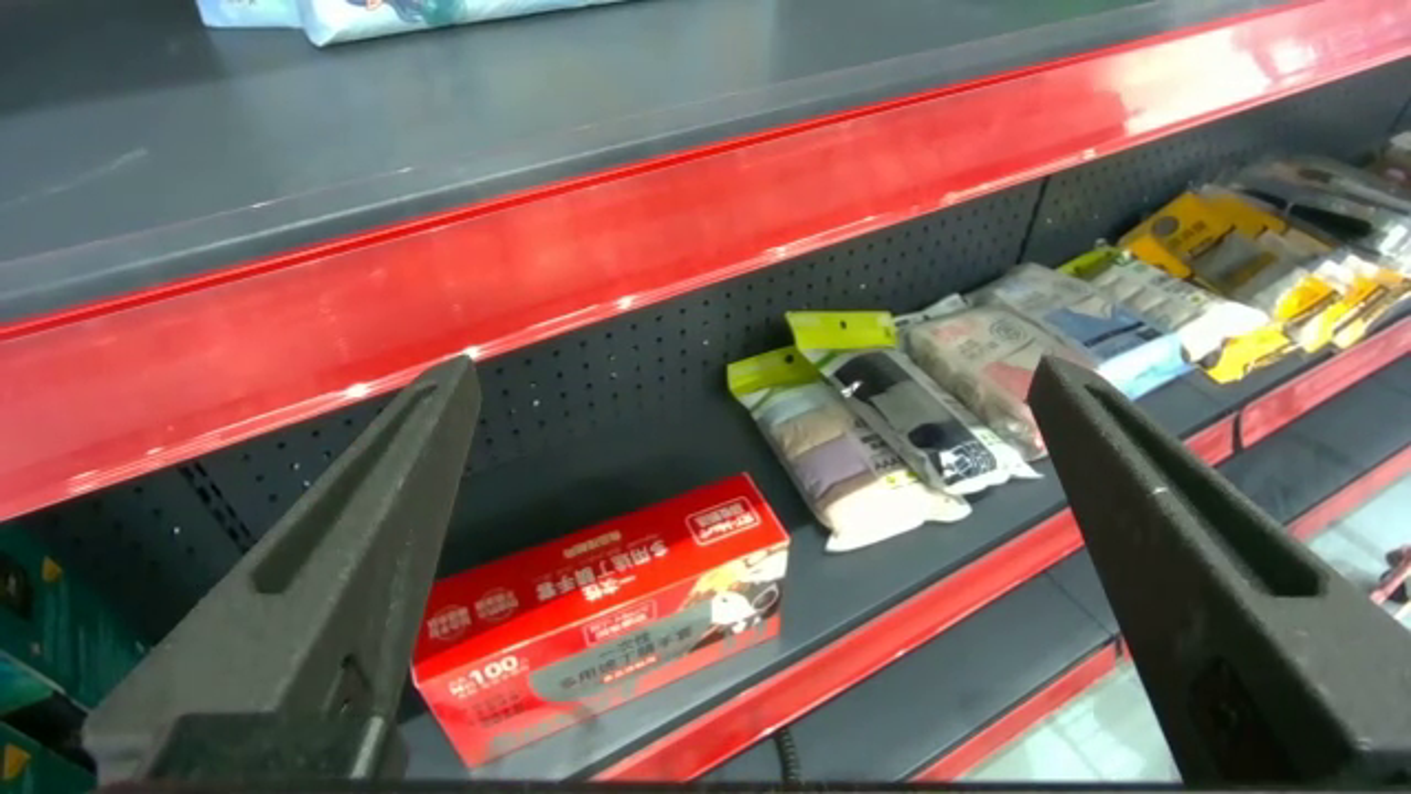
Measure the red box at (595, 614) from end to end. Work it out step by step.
Physical size ≈ 24.1 cm
Opposite edges: (420, 688), (786, 535)
Size in the image = √((786 − 420)² + (688 − 535)²) = 397 px
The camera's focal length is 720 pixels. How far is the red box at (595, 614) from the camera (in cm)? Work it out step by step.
Depth = focal length × physical size / size in the image = 720 × 24.1 / 397 = 43.7 cm
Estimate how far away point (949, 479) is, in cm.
60.6
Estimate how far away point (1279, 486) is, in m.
1.162
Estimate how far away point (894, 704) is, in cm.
93.3
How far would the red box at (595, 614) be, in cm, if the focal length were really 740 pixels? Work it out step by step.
Depth = focal length × physical size / size in the image = 740 × 24.1 / 397 = 44.9 cm
